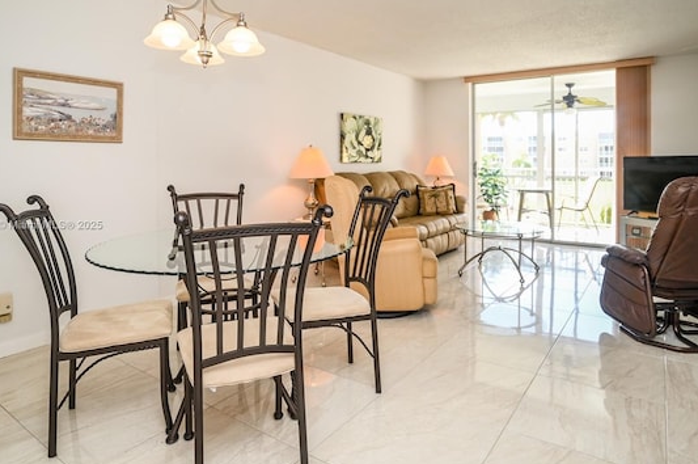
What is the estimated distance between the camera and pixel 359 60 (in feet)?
19.0

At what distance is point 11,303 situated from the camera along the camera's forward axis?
2901mm

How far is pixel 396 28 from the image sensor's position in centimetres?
435

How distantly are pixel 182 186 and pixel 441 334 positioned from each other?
235 cm

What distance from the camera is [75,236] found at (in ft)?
10.4

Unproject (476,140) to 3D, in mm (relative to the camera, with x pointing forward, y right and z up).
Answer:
(7222, 1952, 1400)

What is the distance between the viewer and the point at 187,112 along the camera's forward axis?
3.84 meters

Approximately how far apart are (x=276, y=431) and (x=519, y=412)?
1.09 metres

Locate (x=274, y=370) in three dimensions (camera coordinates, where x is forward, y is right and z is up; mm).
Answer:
(1688, -265, -490)

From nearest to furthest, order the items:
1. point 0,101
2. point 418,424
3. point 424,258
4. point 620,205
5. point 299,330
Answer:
point 299,330, point 418,424, point 0,101, point 424,258, point 620,205

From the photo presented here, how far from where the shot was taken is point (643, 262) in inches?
112

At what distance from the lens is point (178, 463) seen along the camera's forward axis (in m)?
1.82

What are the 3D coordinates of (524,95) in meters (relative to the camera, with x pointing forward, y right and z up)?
(6.94, 2.60, 2.03)

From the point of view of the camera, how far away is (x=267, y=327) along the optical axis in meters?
1.89

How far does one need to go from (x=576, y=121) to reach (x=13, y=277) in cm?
656

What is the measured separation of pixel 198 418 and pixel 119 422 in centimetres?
82

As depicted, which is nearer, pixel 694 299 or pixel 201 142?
pixel 694 299

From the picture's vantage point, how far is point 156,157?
3627mm

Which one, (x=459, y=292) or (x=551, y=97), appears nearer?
(x=459, y=292)

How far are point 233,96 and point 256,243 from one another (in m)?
2.09

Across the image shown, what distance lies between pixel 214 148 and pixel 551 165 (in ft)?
15.8

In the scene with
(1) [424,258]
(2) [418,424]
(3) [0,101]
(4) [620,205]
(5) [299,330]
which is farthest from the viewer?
(4) [620,205]

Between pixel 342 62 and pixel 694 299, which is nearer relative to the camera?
pixel 694 299
